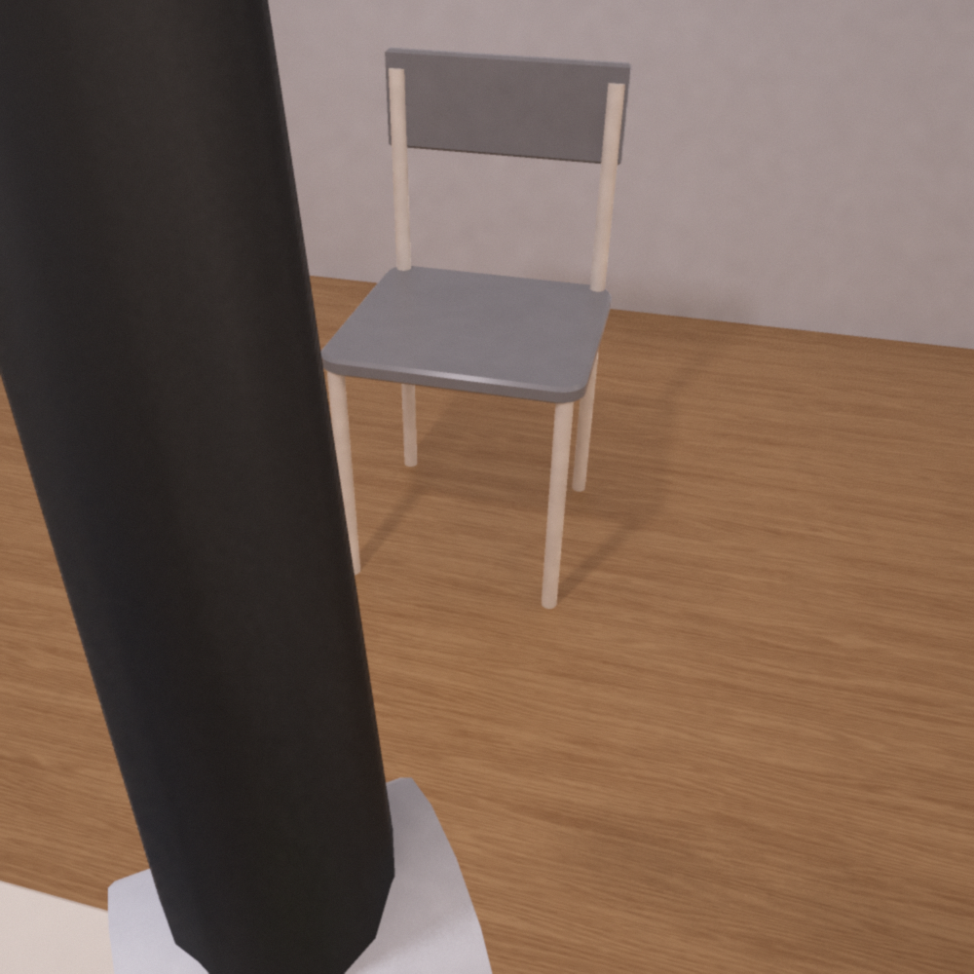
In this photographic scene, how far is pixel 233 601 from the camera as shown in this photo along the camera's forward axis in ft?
0.710

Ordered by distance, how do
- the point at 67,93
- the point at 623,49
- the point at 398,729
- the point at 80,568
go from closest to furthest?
the point at 67,93 → the point at 80,568 → the point at 398,729 → the point at 623,49

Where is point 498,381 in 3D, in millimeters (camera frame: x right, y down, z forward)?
(17, -164, 1409)

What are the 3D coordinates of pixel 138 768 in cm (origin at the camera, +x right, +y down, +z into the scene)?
(-9.2, 7.5, 24.0)

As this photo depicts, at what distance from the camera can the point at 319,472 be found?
0.228 meters

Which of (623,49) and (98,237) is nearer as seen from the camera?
(98,237)

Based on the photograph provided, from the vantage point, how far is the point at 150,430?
0.195 metres

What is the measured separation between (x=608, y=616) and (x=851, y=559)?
0.528 metres

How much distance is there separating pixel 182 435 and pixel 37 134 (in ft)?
0.211

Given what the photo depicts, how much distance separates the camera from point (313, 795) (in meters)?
0.248

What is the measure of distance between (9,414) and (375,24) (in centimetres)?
138.7

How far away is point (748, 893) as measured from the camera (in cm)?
121.3

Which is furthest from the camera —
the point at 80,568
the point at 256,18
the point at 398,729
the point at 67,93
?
the point at 398,729

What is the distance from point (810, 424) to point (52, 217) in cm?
221.4

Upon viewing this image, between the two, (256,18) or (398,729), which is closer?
(256,18)

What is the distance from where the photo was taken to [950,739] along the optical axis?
143.0 centimetres

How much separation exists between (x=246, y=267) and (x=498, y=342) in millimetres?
1335

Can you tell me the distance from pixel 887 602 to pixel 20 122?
1.756 metres

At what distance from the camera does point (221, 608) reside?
0.216 m

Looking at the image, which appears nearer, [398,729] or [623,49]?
[398,729]

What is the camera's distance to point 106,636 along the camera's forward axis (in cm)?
22.2

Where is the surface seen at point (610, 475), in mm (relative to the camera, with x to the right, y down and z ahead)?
(274, -25, 2011)

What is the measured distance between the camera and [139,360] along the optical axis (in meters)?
0.189
